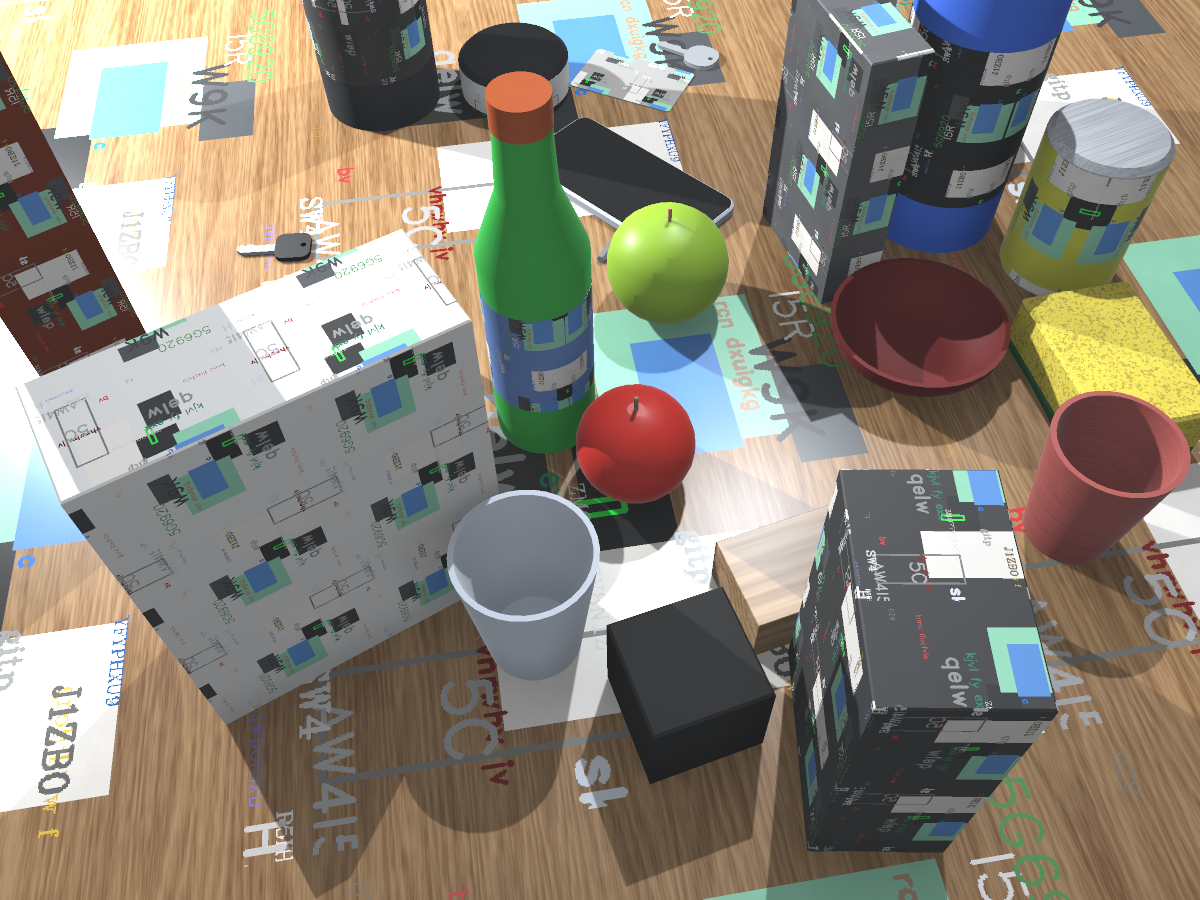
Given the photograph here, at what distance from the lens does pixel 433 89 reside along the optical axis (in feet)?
2.754

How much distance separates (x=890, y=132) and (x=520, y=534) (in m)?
0.310

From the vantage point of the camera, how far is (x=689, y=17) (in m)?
0.918

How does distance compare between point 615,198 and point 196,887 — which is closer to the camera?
point 196,887

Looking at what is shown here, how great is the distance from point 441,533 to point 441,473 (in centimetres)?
4.7

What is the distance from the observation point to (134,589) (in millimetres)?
439

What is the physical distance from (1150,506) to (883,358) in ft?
0.633

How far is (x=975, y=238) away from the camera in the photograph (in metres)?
0.744

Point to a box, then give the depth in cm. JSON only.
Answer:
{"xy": [279, 467], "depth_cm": 43.5}

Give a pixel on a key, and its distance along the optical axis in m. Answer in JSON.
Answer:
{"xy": [694, 55], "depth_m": 0.879}

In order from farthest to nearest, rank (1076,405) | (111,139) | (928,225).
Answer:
(111,139) → (928,225) → (1076,405)

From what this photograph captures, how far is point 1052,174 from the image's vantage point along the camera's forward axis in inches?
25.73

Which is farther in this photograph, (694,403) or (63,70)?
(63,70)

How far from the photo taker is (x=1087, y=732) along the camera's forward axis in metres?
0.541

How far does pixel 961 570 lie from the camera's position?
1.332 feet

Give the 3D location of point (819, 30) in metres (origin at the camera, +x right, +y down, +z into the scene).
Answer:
(0.125, -0.239, 0.616)

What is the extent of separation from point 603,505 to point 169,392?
274 millimetres

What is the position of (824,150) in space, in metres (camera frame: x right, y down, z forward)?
(0.135, -0.180, 0.651)

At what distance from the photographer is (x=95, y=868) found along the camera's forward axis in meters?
0.509
